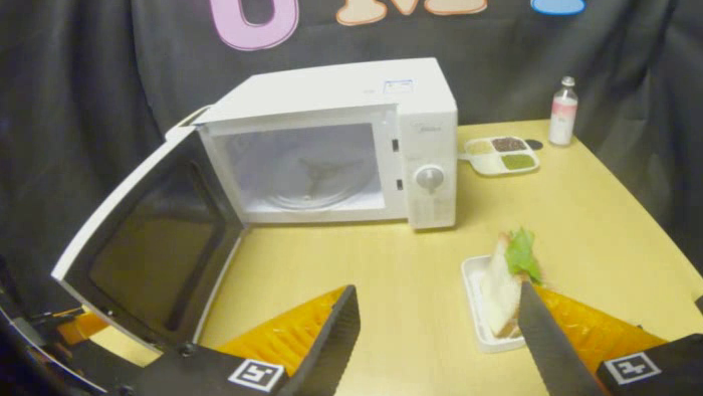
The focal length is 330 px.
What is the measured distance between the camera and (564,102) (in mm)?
612

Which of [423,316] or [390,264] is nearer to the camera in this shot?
[423,316]

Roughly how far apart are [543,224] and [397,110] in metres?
0.352

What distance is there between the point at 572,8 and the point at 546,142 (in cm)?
42.6

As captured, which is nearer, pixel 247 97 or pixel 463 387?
pixel 463 387

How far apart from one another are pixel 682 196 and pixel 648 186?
0.177 m

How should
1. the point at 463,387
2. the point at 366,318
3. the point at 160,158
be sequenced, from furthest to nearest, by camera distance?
1. the point at 366,318
2. the point at 160,158
3. the point at 463,387

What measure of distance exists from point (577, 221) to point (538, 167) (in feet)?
0.680

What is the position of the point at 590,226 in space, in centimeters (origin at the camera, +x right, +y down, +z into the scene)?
(42.5, 7.4, 47.4)

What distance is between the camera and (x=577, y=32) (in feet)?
1.926

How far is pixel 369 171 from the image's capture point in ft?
2.143

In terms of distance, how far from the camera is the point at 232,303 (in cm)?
50.4

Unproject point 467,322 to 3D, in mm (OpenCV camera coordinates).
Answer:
(148, 200, 400)

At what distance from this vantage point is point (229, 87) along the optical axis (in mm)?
846

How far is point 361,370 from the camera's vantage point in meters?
0.374

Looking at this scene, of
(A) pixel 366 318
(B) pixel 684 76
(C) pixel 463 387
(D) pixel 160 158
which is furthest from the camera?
(B) pixel 684 76

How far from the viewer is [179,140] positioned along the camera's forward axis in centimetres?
44.2

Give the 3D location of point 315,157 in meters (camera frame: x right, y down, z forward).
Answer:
(-0.084, -0.103, 0.741)

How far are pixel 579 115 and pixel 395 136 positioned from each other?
70.3 cm

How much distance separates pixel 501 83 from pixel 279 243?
70.2 cm

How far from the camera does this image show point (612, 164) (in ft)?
2.821

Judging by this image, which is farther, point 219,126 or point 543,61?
point 543,61

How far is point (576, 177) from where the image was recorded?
0.590m
